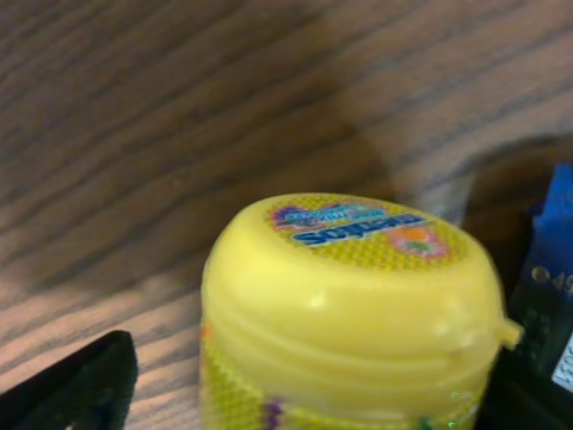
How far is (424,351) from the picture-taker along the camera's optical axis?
63 millimetres

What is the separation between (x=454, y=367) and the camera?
2.56 inches

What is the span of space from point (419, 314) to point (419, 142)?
0.051 metres

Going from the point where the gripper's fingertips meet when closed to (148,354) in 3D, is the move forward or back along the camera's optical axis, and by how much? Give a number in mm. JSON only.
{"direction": "forward", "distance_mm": 29}

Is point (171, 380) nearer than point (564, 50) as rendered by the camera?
No

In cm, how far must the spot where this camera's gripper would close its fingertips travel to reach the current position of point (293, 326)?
3.4

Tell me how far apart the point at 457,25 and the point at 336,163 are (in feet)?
0.140

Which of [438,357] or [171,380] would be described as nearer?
[438,357]

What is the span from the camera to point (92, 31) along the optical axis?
9.7cm

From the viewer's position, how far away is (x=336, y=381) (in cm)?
6.3

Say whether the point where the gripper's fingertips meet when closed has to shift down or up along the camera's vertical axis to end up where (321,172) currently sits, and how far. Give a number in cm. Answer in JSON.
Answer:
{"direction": "up", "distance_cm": 4.5}

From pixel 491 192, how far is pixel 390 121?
0.107 ft

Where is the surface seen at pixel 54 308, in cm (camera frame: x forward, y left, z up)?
(12.2, 7.3, -3.0)

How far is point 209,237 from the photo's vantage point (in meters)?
0.110

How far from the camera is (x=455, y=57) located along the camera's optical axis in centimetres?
9.2

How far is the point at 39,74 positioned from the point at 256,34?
0.191ft

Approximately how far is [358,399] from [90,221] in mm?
89

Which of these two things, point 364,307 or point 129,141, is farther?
point 129,141

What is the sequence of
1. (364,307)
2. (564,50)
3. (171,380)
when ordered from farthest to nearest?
(171,380) > (564,50) > (364,307)

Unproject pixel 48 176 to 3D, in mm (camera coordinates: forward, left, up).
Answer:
(109, 67, 11)

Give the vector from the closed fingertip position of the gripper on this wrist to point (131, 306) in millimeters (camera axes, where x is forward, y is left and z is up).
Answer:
(24, 48, 6)

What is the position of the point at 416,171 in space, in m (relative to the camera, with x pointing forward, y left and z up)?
(0.100, -0.034, 0.011)

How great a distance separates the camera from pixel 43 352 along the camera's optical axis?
127mm

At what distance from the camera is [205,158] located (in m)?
0.104

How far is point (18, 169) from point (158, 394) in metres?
0.082

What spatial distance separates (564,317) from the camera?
82 millimetres

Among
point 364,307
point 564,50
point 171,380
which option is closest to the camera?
point 364,307
